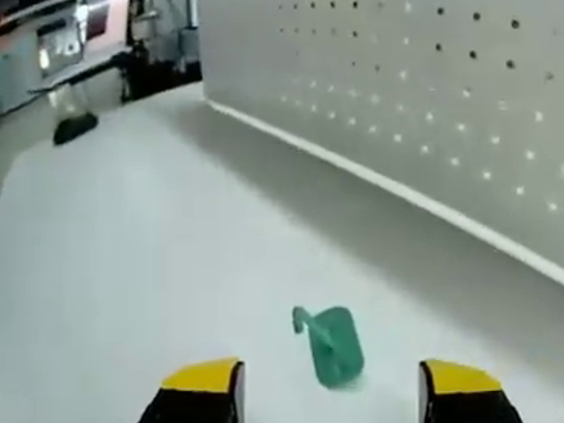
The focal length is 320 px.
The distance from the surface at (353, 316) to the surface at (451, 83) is 160 mm.
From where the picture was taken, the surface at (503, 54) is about 140 mm away.
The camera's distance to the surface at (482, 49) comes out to 151 mm.
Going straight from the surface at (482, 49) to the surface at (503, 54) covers 15 mm.
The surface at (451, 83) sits 179 mm from the camera.
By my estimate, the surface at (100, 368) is 149 mm from the camera.
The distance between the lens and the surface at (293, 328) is 166 mm.
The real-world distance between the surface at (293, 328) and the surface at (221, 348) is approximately 40 mm.
